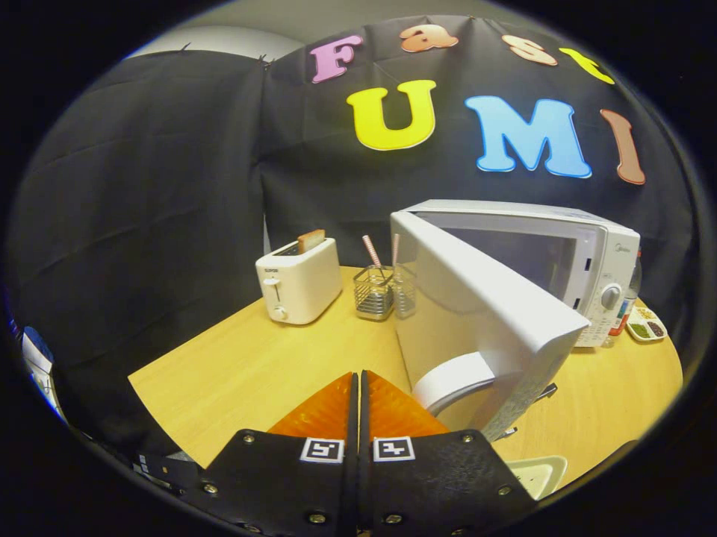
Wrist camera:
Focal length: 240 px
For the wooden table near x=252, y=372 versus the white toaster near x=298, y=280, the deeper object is the white toaster.
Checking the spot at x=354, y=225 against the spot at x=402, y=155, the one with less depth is the spot at x=402, y=155.
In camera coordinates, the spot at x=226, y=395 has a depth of 30.4 centimetres.
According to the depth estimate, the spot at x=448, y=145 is 61.6 centimetres from the camera.
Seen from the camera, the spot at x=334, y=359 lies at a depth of 39.9 centimetres.
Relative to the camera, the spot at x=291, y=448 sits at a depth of 5.8 centimetres.
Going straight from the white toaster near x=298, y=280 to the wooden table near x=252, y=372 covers 22.5 centimetres.
